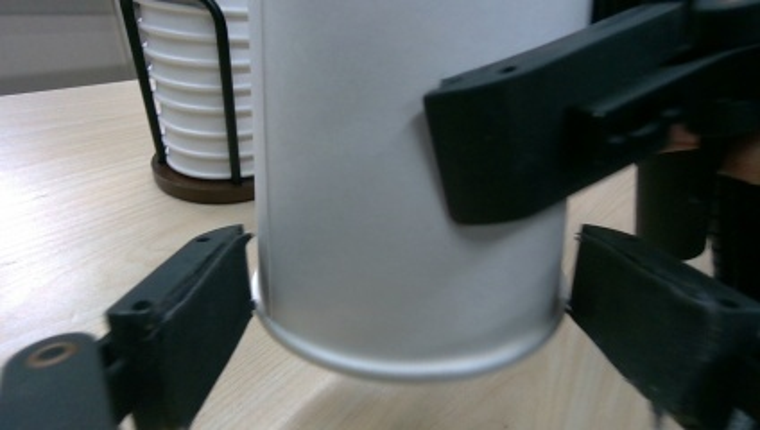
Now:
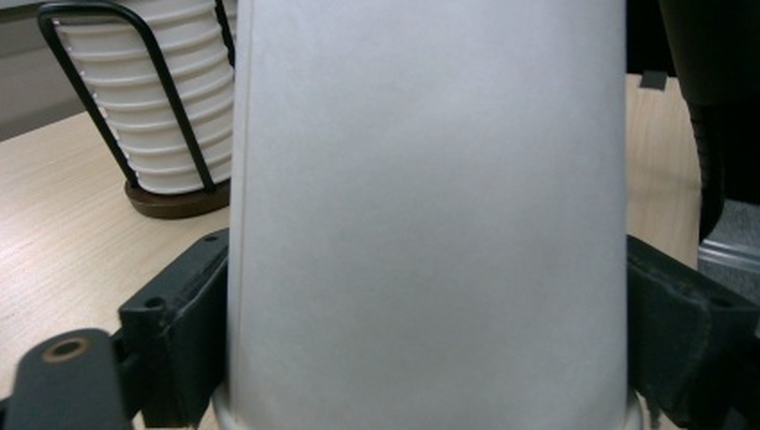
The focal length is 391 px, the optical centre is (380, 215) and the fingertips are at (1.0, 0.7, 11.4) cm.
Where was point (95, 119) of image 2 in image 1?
[144, 89]
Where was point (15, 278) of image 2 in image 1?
[24, 226]
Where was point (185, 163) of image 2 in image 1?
[219, 151]
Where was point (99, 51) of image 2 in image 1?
[169, 27]
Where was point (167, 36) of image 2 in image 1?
[237, 29]
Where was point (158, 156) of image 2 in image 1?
[195, 138]
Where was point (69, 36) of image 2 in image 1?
[142, 8]
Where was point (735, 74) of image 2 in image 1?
out of view
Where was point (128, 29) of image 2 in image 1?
[203, 14]
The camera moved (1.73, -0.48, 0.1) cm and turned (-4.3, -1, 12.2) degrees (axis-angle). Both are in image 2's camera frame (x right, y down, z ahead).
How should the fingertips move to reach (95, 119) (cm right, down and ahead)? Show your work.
Match in image 1: (144, 89)
Lens distortion: small
Without the rotation = (144, 89) rotated by (4.3, 1, -12.2) degrees = (123, 111)
Parallax in x = 123 - 95 = 28 px
Pixels from centre = 123 - 380 = -257 px
Depth = (focal length * move right - pixels from centre * move ahead) / parallax = (391 * 1.73 - (-257) * 0.1) / 28 = (676.43 - (-25.7)) / 28 = 702.13 / 28 = 25.1 cm
Right of the camera: about -18.5 cm
Down from the camera: about -6.3 cm
From the fingertips = (right, down, depth) - fingertips = (-18.5, -6.3, 25.1) - (1.0, 0.7, 11.4) = (-19.5, -7.0, 13.7) cm
Would the fingertips close on that exact spot? no
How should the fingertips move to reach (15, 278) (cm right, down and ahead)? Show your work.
Match in image 1: (24, 226)
Lens distortion: small
Without the rotation = (24, 226) rotated by (4.3, 1, -12.2) degrees = (45, 270)
Parallax in x = 45 - 15 = 30 px
Pixels from centre = 45 - 380 = -335 px
Depth = (focal length * move right - pixels from centre * move ahead) / parallax = (391 * 1.73 - (-335) * 0.1) / 30 = (676.43 - (-33.5)) / 30 = 709.93 / 30 = 23.7 cm
Right of the camera: about -22.4 cm
Down from the camera: about 3.9 cm
From the fingertips = (right, down, depth) - fingertips = (-22.4, 3.9, 23.7) - (1.0, 0.7, 11.4) = (-23.4, 3.2, 12.3) cm
Would the fingertips close on that exact spot? no
